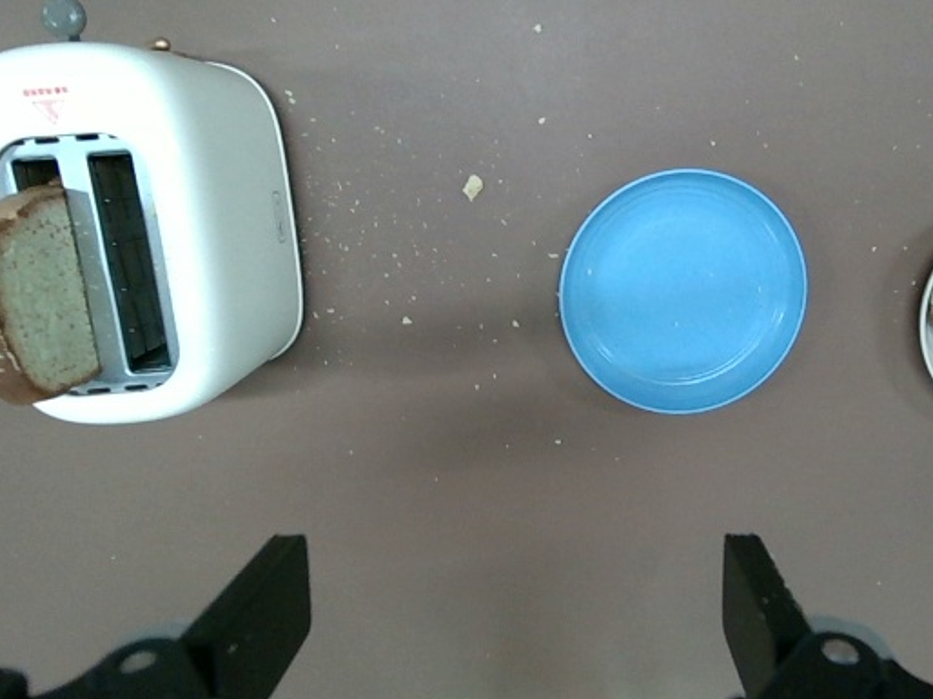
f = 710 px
Before I do anything, I need to know how wide the blue plate is.
a) 19.9 centimeters
b) 10.0 centimeters
-> a) 19.9 centimeters
How far off is the blue plate seen at x=685, y=275 from the toaster seen at x=160, y=140?
a) 156.5 centimeters
b) 77.4 centimeters
c) 38.3 centimeters
-> c) 38.3 centimeters
